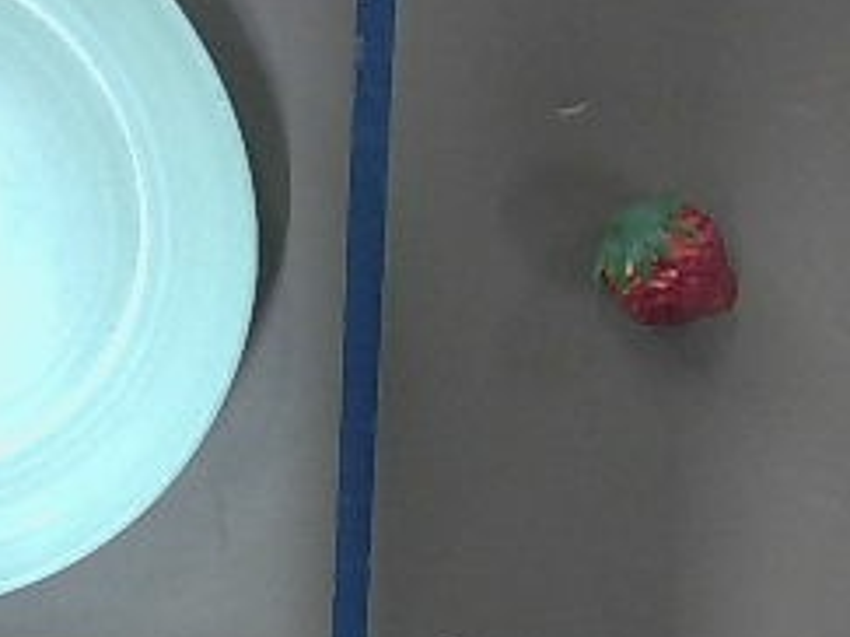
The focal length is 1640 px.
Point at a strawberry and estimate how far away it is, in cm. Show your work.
Position in the image: (666, 267)
Endpoints: (596, 262), (729, 262)
Span in the image = 729 − 596 = 133 px
True span ≈ 3.4 cm
Distance = focal length × true span ÷ span in the image = 1640 × 3.4 ÷ 133 = 41.9 cm
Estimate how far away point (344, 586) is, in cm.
46.0
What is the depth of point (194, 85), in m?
0.396
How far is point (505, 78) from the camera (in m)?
0.415
